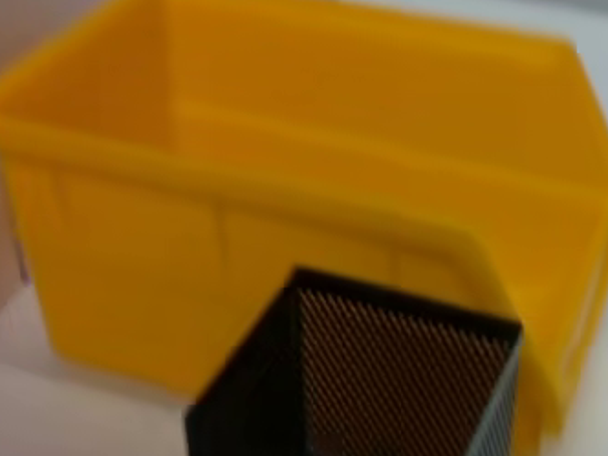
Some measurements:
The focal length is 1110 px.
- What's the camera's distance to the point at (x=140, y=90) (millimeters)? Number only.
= 479
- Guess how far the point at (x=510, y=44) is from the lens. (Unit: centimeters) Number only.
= 43.2
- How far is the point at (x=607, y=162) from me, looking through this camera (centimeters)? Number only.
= 44.6
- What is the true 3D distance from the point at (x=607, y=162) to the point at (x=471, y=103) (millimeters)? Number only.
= 60
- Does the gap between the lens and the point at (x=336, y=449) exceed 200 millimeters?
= yes
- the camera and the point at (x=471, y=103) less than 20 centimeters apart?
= no
